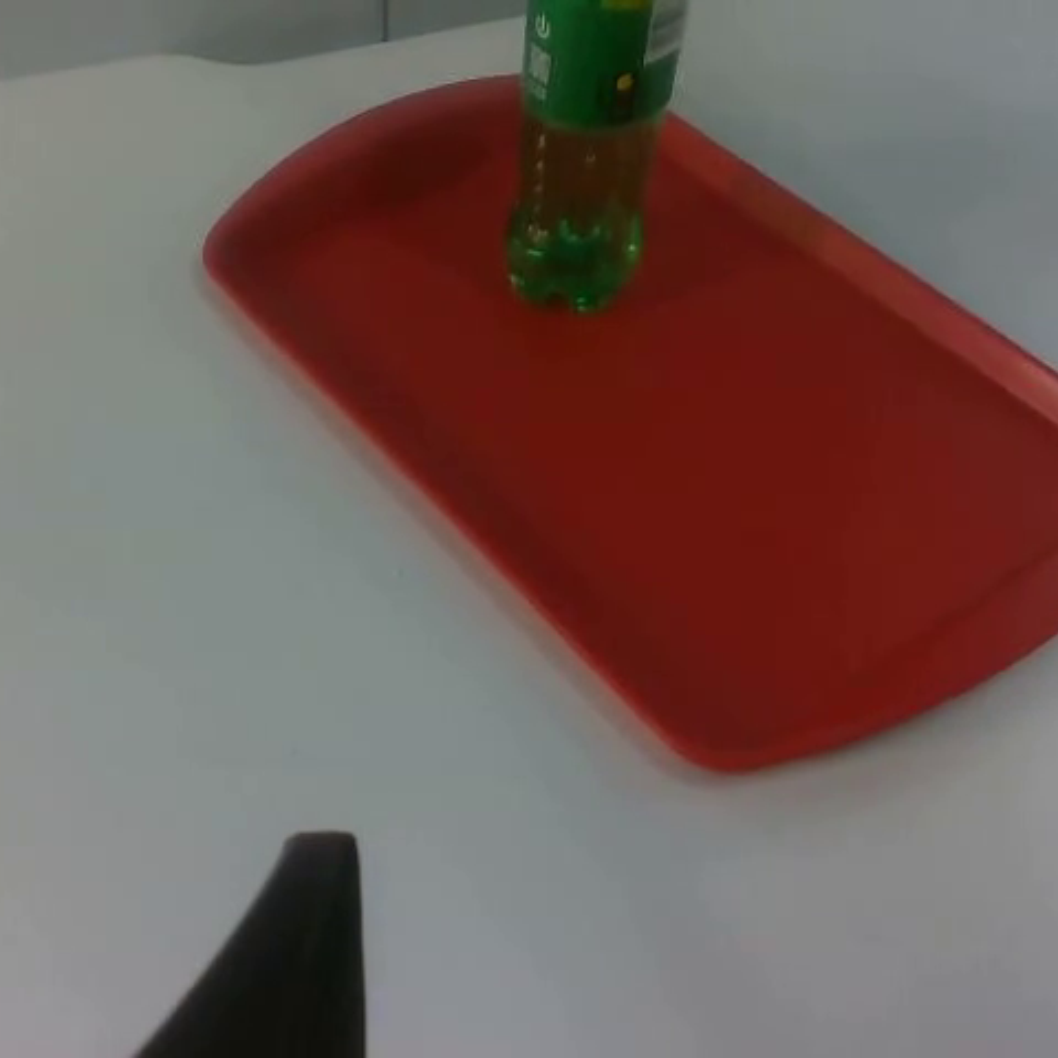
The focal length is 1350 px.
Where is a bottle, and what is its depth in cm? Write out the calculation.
Position in the image: (600, 56)
Opposite edges: (520, 146), (651, 157)
Size in pixels = √((651 − 520)² + (157 − 146)²) = 131 px
Real size ≈ 5.4 cm
Depth = focal length × real size / size in pixels = 1350 × 5.4 / 131 = 55.6 cm
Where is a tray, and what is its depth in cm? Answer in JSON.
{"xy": [781, 486], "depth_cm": 53.9}
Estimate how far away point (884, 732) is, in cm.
46.6
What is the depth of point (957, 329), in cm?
59.2
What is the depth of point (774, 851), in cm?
43.5
